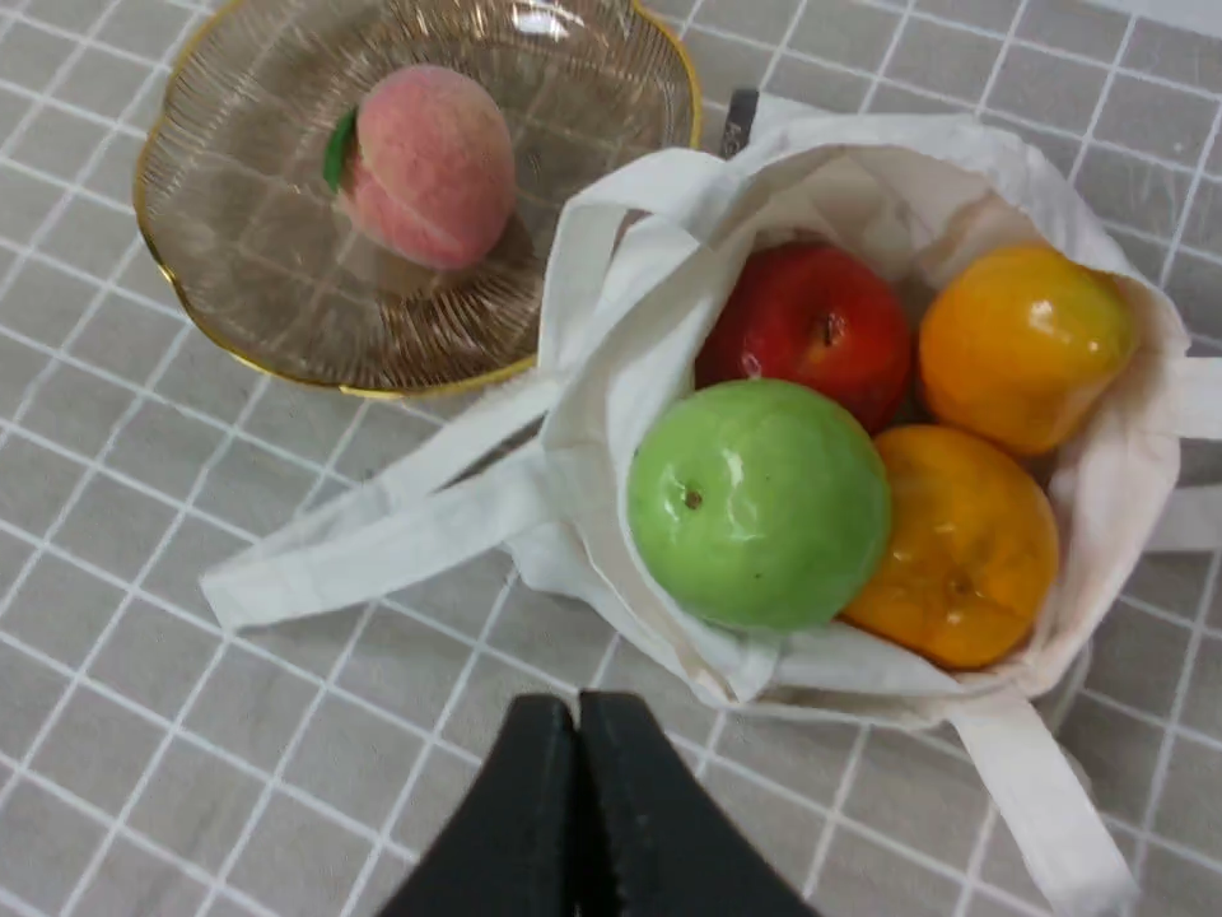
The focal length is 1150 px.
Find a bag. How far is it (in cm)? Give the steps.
Position in the image: (922, 189)
Edge pixels: (712, 704), (914, 116)
Size in pixels = sqrt((914 - 712)^2 + (704 - 116)^2) = 622 px
True size ≈ 20.4 cm
Depth = focal length * true size / size in pixels = 1150 * 20.4 / 622 = 37.7 cm
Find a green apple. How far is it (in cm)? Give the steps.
Position in the image: (758, 492)
Edge pixels: (628, 505), (890, 505)
Size in pixels = 890 - 628 = 262 px
True size ≈ 7.9 cm
Depth = focal length * true size / size in pixels = 1150 * 7.9 / 262 = 34.7 cm
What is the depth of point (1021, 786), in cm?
36.1
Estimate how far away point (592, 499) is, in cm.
41.6
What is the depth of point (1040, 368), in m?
0.361
